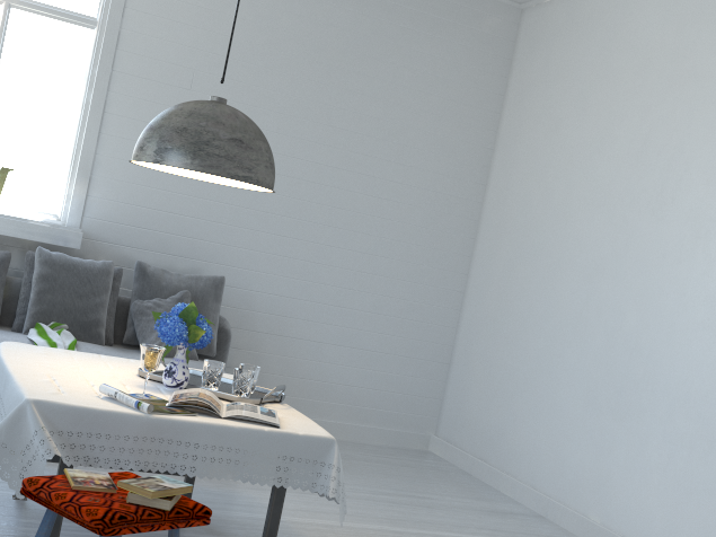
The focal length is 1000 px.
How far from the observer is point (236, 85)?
7304mm

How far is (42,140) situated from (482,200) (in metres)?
3.41

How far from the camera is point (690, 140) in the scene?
5856mm

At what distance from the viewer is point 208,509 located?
9.94ft

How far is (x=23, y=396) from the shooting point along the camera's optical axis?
3.38 m

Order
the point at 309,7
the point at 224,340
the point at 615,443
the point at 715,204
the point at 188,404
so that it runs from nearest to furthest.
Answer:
the point at 188,404, the point at 715,204, the point at 615,443, the point at 224,340, the point at 309,7

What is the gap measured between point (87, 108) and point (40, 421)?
410 cm

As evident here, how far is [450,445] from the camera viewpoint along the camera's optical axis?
778cm

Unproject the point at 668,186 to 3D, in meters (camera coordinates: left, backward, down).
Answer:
(-1.86, -5.97, -0.49)

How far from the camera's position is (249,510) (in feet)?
17.0

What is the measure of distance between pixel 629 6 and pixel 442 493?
3.48 m

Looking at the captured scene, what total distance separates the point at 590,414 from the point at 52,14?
4466 mm

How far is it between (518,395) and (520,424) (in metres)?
0.22

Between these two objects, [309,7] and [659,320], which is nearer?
[659,320]

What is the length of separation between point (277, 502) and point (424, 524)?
7.12 ft

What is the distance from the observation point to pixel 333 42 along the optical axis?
754cm

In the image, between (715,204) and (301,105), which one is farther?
(301,105)

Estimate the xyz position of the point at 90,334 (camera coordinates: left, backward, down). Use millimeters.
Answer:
(1695, -6363, 419)

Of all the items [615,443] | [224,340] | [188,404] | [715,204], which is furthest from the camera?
[224,340]

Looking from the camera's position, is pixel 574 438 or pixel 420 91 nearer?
pixel 574 438

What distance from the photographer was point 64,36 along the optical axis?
6921mm

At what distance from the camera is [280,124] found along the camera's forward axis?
24.4ft

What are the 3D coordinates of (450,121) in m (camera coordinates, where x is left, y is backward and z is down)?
(-0.74, -7.94, -1.17)
